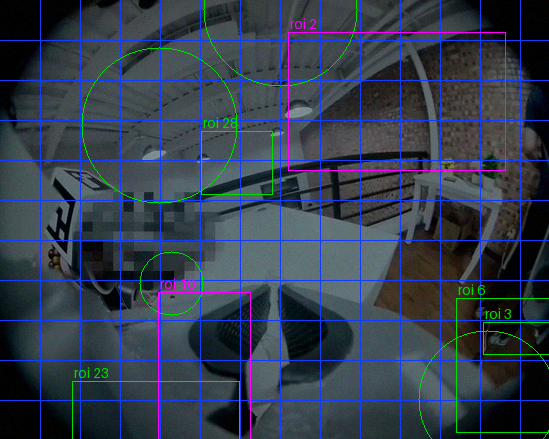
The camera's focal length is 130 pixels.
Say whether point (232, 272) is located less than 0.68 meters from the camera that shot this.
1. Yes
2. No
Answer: 1
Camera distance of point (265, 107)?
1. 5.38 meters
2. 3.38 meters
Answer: 2
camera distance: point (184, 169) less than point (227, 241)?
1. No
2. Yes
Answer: 1
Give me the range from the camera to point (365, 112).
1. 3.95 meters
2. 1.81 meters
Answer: 2
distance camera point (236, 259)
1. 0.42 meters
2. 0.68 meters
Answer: 1
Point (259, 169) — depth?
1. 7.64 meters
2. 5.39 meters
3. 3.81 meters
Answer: 2
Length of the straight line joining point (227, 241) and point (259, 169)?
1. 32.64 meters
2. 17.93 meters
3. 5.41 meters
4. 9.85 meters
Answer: 3
